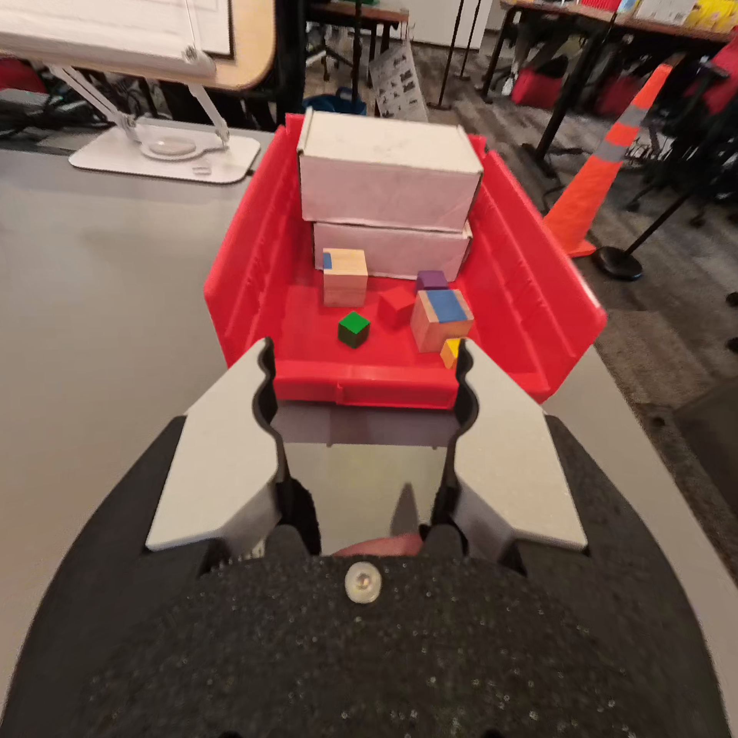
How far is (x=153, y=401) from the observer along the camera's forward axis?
0.738 ft

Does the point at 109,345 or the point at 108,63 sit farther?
the point at 108,63

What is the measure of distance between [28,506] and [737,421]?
4.769ft

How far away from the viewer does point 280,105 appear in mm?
1651

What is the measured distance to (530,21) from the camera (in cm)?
317.4

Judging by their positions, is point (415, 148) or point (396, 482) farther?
point (415, 148)

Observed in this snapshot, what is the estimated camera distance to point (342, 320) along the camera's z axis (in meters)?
0.26

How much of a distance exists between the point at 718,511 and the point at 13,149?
1701 millimetres

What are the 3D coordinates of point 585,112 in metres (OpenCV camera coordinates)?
(2.418, -2.864, 3.456)

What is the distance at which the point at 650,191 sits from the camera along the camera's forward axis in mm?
2239

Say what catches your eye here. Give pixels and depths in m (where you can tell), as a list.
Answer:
- red bin (359, 389): 0.196 m
- purple cube (431, 279): 0.299 m
- big wooden cube (344, 276): 0.270 m
- small yellow-orange cube (450, 352)
- red cube (395, 305): 0.272 m
- green cube (353, 328): 0.257 m

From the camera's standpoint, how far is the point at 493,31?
4.85 m

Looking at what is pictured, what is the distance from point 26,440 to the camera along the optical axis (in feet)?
0.65

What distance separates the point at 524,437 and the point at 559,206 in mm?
1898

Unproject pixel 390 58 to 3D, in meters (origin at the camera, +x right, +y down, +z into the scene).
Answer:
(0.125, -1.789, 1.783)

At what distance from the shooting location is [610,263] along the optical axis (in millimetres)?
1540

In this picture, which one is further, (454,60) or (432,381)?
(454,60)

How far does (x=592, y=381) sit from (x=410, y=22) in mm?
6922
